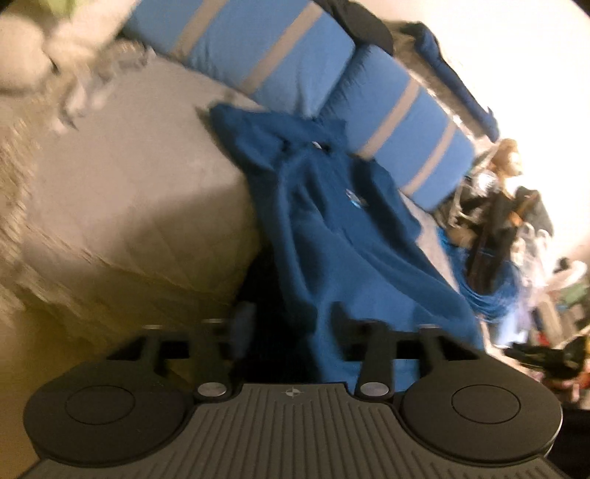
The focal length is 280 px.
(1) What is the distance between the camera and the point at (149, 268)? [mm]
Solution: 263 mm.
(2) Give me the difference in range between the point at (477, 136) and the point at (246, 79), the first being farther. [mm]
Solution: 288 mm.
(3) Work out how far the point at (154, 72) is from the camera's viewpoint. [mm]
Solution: 438 mm.
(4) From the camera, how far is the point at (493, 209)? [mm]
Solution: 831 mm.
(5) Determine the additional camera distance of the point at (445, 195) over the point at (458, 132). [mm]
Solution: 122 mm.
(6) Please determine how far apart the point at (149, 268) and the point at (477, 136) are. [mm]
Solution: 1159 mm.
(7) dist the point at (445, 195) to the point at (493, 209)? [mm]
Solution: 216 mm.
